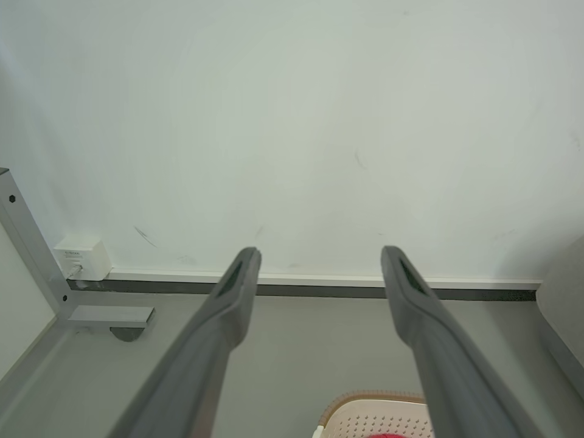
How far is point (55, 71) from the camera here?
1.830 feet

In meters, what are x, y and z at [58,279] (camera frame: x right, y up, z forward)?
(-0.470, -0.122, 0.614)

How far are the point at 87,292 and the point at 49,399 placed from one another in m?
0.297

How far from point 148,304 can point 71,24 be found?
0.600 meters

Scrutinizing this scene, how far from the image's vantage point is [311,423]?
1.679 feet

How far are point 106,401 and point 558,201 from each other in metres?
1.020

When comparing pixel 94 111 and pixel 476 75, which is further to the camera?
pixel 94 111

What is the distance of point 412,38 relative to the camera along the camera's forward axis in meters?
0.490

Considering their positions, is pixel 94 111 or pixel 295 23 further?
pixel 94 111

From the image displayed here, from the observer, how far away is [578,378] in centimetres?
49.0

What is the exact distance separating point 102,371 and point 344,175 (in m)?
0.640

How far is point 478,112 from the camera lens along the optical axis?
1.763ft

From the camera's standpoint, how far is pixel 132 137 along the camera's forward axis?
23.93 inches

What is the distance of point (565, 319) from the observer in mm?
519

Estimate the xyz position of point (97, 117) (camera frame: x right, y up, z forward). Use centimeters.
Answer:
(-37.1, 19.4, 59.3)

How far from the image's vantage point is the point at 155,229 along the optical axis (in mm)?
712

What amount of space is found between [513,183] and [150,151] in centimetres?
75.5

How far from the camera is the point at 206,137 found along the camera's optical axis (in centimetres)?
59.7

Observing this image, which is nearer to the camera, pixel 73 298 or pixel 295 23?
pixel 295 23

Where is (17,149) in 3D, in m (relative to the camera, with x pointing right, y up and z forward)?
(-0.567, 0.144, 0.637)

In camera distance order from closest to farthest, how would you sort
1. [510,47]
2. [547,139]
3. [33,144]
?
[510,47]
[547,139]
[33,144]

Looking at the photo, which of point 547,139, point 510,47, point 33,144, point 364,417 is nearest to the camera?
point 364,417

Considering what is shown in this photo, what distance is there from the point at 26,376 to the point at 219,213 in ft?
1.603
